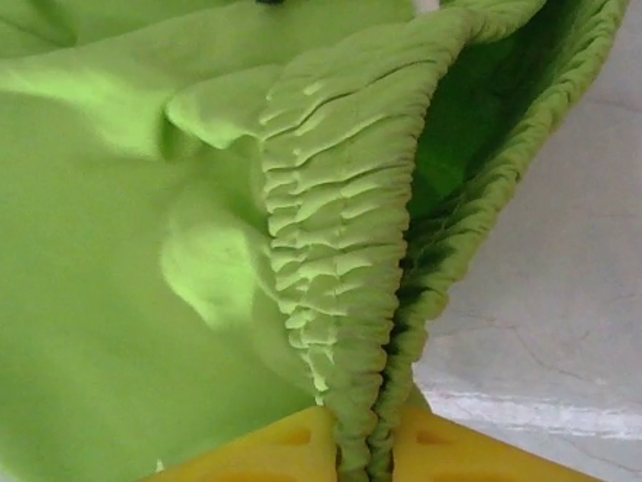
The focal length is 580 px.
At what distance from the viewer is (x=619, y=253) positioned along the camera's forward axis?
0.584 feet

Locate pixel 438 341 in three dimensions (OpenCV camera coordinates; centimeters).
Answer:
(4.3, 3.7, 21.0)

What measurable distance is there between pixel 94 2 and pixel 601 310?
8.05 inches

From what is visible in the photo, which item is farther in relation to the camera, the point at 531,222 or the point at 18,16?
the point at 18,16

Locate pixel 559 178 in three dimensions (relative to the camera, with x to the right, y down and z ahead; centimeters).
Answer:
(7.8, -2.0, 18.1)

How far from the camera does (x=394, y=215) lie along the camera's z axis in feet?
0.292

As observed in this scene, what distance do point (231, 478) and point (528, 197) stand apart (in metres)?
0.146

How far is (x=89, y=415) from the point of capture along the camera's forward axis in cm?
20.1

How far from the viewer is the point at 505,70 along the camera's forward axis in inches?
5.97

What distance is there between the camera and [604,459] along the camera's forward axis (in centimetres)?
19.3

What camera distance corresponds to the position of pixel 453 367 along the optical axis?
0.209 meters

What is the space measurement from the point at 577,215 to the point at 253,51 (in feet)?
0.378

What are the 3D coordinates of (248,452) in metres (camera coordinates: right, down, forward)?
(-0.009, 0.027, 0.076)

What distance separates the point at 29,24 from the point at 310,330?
18.5cm

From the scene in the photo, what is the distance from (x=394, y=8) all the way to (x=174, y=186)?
90mm

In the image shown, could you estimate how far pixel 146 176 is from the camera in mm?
192

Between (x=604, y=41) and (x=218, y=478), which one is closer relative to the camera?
(x=218, y=478)

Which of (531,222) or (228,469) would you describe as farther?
(531,222)

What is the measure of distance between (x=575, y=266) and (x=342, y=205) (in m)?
0.123

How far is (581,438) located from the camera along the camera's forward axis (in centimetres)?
19.5

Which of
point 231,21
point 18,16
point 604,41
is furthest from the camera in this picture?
point 18,16

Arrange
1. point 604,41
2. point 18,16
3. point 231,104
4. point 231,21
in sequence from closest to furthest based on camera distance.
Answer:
1. point 604,41
2. point 231,104
3. point 231,21
4. point 18,16

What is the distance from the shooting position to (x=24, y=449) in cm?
20.2
